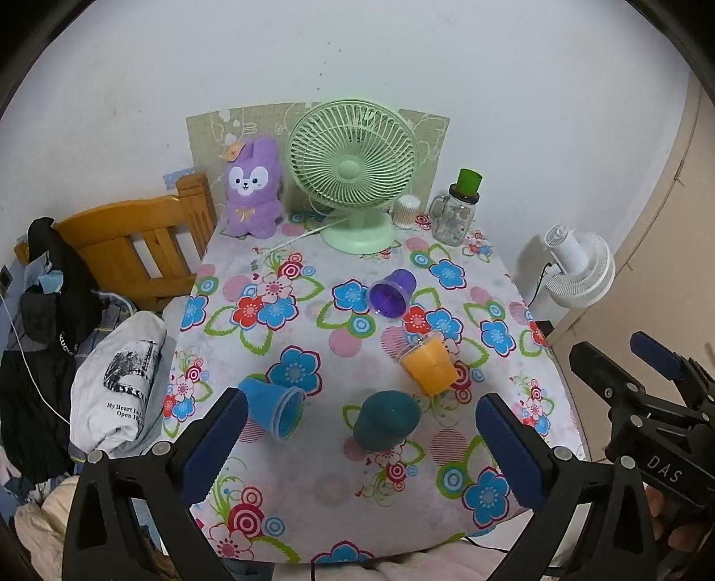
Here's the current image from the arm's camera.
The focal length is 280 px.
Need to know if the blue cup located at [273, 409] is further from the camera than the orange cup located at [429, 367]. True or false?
false

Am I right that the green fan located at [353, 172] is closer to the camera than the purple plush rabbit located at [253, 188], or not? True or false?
true

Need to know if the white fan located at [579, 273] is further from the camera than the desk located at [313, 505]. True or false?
true

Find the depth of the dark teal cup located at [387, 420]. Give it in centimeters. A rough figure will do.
About 27 centimeters from the camera.

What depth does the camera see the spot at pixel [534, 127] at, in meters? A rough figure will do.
The depth is 0.50 meters.

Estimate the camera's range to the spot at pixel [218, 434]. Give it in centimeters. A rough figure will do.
Close to 8 centimeters.

